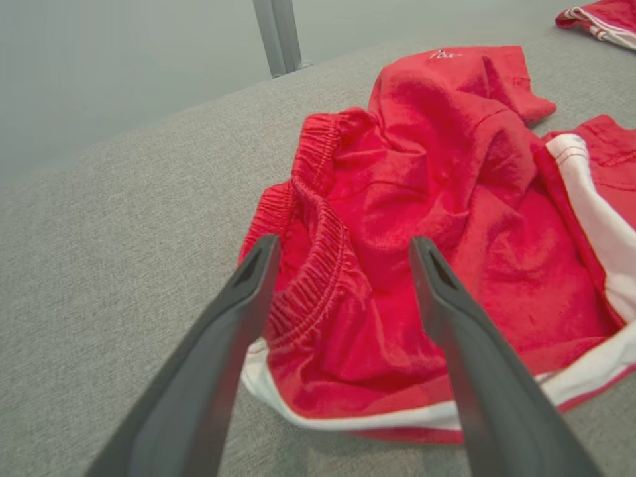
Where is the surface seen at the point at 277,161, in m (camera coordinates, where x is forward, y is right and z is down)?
(0.241, -0.030, -0.057)

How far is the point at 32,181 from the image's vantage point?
11.14 inches

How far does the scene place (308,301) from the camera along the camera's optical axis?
0.116 m

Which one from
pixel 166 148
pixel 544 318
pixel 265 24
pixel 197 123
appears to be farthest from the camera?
pixel 265 24

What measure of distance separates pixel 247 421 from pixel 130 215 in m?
0.162

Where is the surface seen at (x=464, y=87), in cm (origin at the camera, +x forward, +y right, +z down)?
(17.0, 8.0, -8.3)

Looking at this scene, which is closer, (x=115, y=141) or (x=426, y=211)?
(x=426, y=211)

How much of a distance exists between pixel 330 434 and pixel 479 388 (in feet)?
0.301

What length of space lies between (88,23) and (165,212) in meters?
0.446

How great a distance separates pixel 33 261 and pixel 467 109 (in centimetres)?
27.8

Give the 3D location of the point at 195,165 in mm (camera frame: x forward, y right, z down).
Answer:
(254, -96, -58)

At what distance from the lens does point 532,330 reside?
140 mm

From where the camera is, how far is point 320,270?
121 millimetres

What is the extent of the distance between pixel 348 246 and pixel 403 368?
0.050m

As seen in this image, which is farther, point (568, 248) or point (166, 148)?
point (166, 148)

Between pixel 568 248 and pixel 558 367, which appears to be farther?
pixel 568 248

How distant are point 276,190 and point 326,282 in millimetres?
62

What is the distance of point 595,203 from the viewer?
0.146 m

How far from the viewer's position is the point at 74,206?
0.244m

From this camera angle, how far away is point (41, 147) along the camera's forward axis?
53.8 cm

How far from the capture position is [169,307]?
17.7 cm

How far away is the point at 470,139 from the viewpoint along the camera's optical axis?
150mm

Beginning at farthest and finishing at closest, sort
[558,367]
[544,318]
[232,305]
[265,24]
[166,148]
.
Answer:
[265,24], [166,148], [544,318], [558,367], [232,305]
